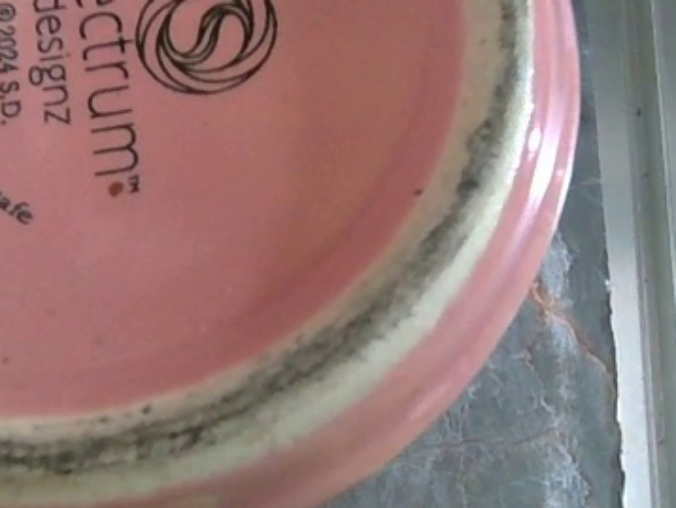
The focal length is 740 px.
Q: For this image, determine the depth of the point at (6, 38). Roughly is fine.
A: Roughly 2 inches.
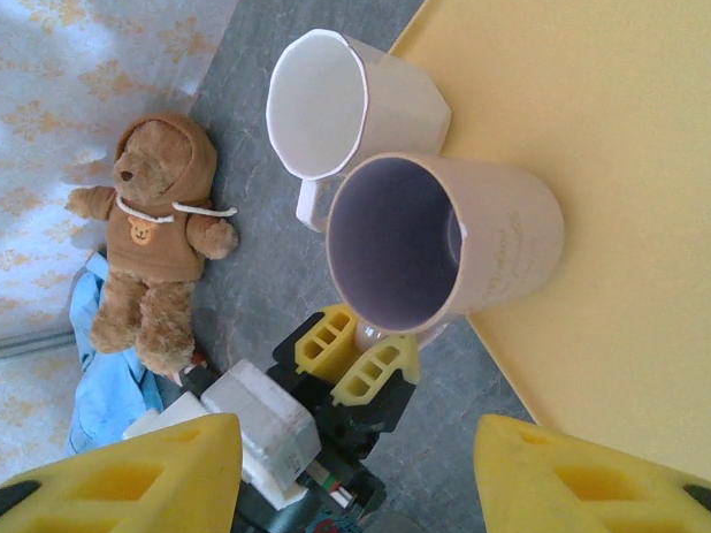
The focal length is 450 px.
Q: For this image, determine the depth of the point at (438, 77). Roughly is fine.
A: Roughly 13 inches.
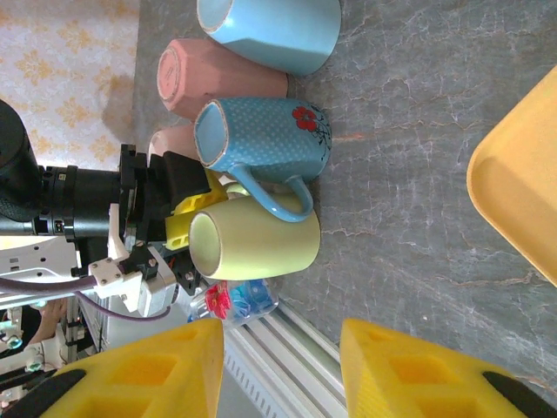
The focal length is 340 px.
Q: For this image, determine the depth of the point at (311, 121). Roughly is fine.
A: Roughly 12 inches.
